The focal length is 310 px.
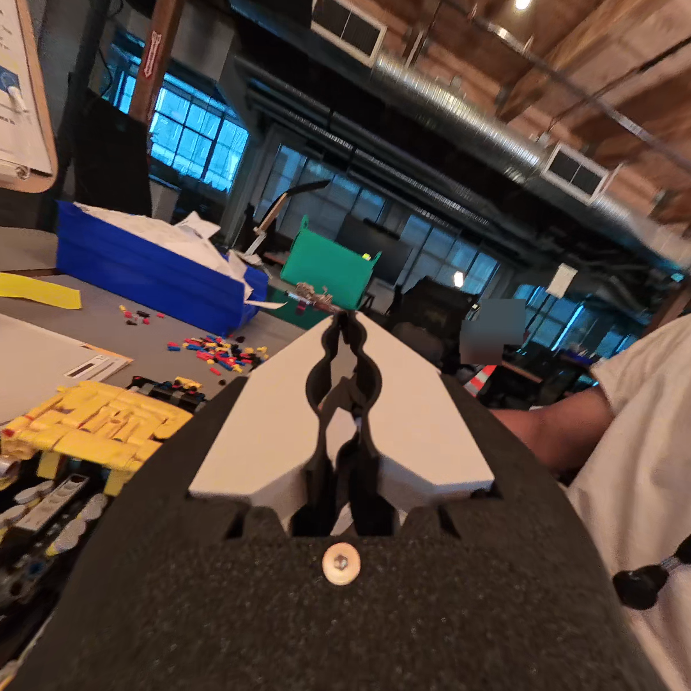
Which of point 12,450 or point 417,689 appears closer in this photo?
point 417,689

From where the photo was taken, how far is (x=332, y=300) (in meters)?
1.52

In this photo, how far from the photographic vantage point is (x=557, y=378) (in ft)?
12.40

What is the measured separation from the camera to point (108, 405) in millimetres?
185

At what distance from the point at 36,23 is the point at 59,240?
5205 millimetres

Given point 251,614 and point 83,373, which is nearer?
point 251,614

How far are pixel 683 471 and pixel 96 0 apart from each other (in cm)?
105.1

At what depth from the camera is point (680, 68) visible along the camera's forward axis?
2505 millimetres

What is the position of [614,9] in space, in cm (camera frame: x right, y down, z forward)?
(189.5, -236.5, 218.0)

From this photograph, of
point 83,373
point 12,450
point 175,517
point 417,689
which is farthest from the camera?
point 83,373

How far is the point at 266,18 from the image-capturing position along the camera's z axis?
2982 mm

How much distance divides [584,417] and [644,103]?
4286 millimetres

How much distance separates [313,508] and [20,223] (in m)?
3.56

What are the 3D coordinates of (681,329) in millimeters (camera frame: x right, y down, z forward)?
(409, -20, 377)

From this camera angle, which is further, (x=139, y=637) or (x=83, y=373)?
(x=83, y=373)

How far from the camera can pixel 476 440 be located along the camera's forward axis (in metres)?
0.07

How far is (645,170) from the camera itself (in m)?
3.56

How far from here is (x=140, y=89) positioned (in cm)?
345.3

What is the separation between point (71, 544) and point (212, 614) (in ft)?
0.48

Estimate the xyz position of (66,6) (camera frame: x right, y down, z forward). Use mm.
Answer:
(-3164, -3848, 3602)

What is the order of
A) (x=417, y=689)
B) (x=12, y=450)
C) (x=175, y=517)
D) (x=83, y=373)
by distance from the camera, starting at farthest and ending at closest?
(x=83, y=373)
(x=12, y=450)
(x=175, y=517)
(x=417, y=689)

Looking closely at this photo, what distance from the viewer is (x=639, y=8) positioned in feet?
6.47

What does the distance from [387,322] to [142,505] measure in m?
1.60
